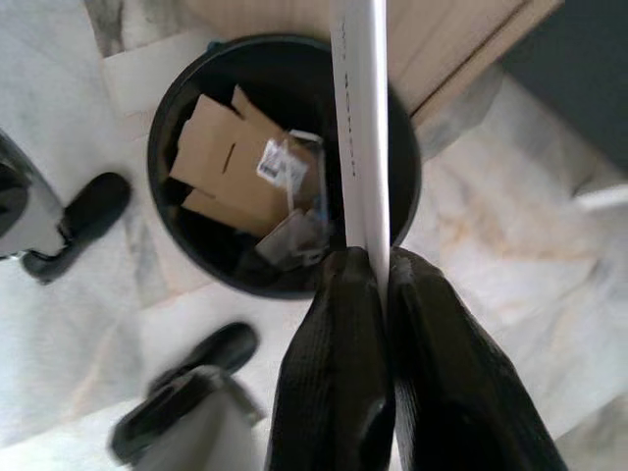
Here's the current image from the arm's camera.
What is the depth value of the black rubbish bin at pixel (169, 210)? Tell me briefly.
The range from the camera to the black rubbish bin at pixel (169, 210) is 42.0 centimetres.
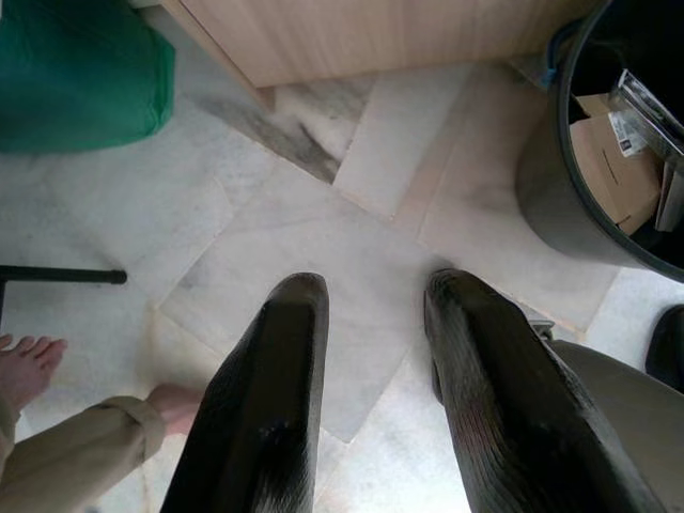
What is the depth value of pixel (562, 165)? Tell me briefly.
The range from the camera to pixel (562, 165) is 36.6 centimetres.
